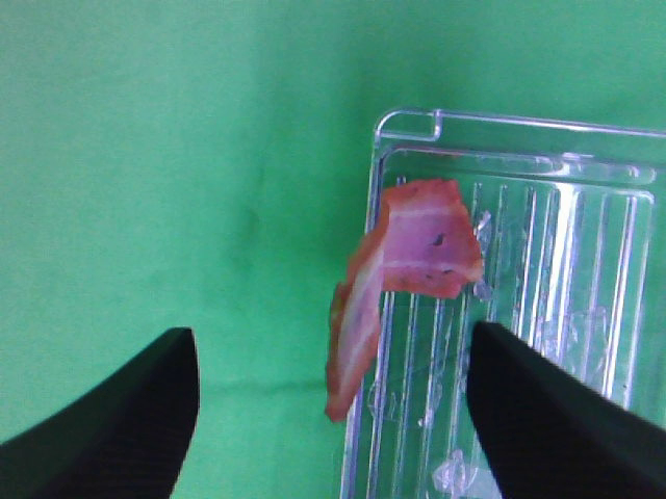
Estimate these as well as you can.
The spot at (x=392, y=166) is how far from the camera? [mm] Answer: roughly 216 mm
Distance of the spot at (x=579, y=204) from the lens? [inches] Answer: roughly 9 in
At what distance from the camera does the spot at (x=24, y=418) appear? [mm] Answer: roughly 219 mm
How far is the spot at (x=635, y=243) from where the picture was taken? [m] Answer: roughly 0.22 m
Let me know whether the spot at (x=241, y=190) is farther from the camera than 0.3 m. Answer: no
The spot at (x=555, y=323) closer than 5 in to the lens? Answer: no
